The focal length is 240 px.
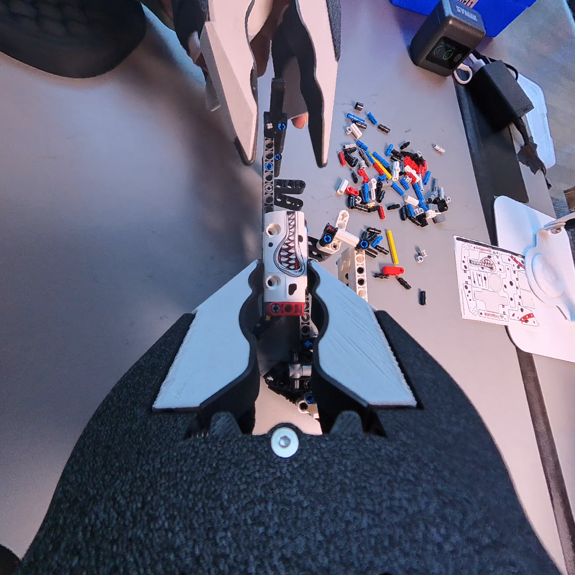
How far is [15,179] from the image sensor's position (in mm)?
174

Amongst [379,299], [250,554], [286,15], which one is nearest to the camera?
[250,554]

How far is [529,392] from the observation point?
290 mm

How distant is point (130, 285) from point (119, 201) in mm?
70

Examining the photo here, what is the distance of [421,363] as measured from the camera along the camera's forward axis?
74mm

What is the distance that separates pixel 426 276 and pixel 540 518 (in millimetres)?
277

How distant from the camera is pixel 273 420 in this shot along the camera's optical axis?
19.3cm

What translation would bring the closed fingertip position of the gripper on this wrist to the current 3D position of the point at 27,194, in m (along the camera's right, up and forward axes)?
(-0.188, 0.052, 0.021)

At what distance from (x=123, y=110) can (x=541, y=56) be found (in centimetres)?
387.4

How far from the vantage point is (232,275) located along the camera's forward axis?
0.21m

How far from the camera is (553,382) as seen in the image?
0.31 m

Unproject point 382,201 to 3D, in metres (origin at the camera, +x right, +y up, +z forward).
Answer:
(0.112, 0.101, 0.284)

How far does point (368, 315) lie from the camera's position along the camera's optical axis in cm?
9.4

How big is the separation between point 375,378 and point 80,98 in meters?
0.30

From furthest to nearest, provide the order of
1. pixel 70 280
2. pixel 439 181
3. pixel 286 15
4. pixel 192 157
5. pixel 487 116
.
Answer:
pixel 487 116
pixel 439 181
pixel 192 157
pixel 70 280
pixel 286 15

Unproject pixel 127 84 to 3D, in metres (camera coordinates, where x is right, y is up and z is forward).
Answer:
(-0.143, 0.181, 0.216)

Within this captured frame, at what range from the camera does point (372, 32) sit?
13.83 inches

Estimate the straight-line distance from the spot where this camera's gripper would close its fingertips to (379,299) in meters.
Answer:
0.14

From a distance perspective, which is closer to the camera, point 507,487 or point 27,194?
point 507,487

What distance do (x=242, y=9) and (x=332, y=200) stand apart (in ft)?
0.53

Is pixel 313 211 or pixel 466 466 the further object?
pixel 313 211

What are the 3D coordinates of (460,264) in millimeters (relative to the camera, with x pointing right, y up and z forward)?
(217, 28, 301)

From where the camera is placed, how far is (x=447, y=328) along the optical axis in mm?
272

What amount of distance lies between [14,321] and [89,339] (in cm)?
4.4

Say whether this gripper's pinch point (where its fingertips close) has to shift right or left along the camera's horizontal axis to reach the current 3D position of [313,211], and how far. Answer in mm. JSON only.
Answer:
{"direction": "right", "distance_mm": 27}

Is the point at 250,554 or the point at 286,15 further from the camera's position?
the point at 286,15

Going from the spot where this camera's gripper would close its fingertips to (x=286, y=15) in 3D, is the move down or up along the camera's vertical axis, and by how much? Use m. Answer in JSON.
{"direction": "up", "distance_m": 0.154}
